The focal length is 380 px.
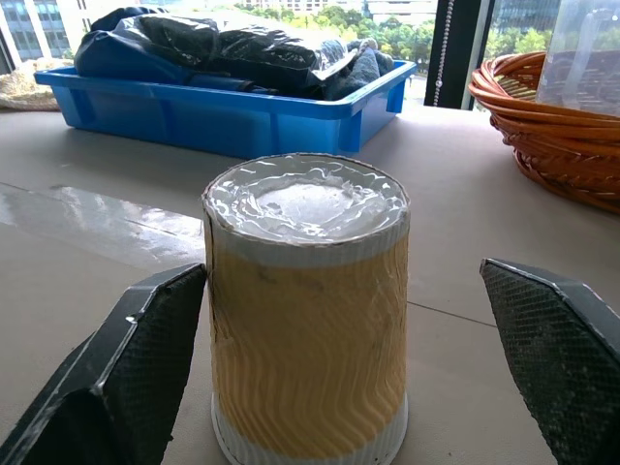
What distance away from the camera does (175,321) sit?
0.257ft

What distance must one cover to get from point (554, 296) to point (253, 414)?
77 mm

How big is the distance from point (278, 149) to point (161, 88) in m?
0.124

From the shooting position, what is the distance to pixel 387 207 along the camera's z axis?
0.099 meters

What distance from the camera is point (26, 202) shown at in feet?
0.939

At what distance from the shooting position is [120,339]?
63 millimetres

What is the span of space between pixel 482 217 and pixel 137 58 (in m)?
0.350

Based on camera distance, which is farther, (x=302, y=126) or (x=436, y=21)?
(x=436, y=21)

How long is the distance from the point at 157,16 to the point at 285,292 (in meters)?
0.405

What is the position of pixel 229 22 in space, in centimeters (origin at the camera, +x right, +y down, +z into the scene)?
(-7.4, -20.7, 37.6)

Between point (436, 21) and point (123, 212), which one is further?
point (436, 21)

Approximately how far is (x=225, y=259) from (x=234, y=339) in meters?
0.022

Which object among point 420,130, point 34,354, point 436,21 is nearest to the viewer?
point 34,354

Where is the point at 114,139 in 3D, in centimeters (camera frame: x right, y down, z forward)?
(-20.7, -10.2, 41.7)

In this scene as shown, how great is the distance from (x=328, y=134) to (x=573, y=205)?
175 mm

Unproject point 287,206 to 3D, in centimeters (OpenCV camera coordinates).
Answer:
(-0.4, -0.7, 9.9)

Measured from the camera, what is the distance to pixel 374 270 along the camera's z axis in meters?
0.091

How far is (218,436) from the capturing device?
119 millimetres

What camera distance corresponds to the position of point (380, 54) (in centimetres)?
39.9

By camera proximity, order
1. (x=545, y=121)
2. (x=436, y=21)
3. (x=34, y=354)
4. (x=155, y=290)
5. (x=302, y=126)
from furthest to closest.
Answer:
1. (x=436, y=21)
2. (x=302, y=126)
3. (x=545, y=121)
4. (x=34, y=354)
5. (x=155, y=290)

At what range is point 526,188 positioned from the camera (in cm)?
27.5

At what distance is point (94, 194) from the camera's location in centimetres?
29.5

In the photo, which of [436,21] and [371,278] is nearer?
[371,278]
